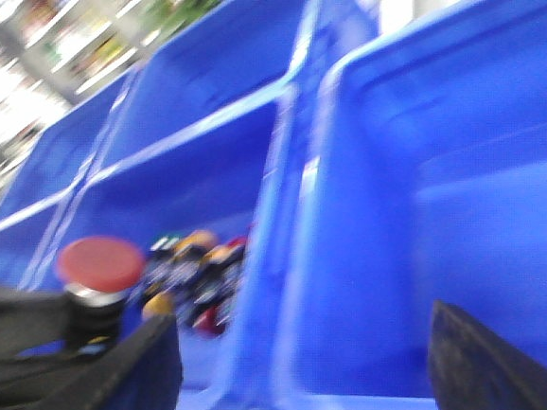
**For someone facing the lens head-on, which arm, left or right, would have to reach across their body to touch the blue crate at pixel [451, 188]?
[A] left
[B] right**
[B] right

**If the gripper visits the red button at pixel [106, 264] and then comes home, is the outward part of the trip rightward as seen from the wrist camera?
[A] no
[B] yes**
[A] no

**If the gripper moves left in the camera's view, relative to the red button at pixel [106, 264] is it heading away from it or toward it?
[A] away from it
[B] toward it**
[B] toward it

